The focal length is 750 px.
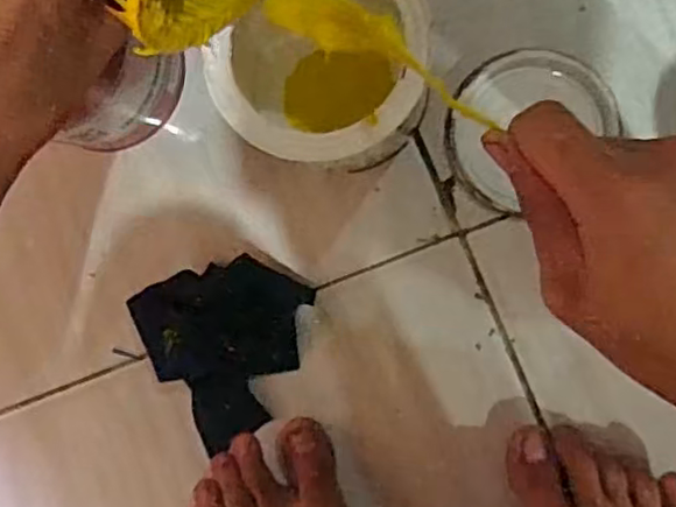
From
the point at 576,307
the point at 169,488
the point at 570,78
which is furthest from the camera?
the point at 169,488

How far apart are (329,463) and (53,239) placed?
0.236 meters

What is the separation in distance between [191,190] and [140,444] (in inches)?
6.78

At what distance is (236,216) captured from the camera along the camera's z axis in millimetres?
500

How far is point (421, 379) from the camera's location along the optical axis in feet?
1.629

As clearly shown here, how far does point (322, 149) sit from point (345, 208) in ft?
0.446

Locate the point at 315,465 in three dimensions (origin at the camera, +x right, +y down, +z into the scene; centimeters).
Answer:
(-1.5, 12.8, 47.9)

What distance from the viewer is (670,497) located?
0.452 m

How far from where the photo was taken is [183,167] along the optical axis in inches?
19.52

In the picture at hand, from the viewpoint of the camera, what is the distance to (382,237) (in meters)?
0.491

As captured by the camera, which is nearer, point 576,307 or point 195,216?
point 576,307

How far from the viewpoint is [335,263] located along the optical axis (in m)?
0.493

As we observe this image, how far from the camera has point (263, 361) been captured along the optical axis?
49.8 cm

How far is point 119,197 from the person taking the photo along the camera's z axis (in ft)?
1.641

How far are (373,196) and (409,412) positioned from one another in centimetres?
13.9

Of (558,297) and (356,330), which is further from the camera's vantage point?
(356,330)

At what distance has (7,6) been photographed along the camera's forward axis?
8.27 inches

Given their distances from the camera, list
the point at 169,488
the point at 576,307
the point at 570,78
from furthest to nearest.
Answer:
the point at 169,488
the point at 570,78
the point at 576,307

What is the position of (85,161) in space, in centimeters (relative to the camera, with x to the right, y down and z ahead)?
(-17.2, -6.3, 49.9)

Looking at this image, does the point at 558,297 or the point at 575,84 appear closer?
the point at 558,297

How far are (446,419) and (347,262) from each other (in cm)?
11.6

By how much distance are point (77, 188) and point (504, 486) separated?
33.6 cm

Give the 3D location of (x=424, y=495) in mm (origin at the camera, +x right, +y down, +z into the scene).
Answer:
(54, 151, 502)
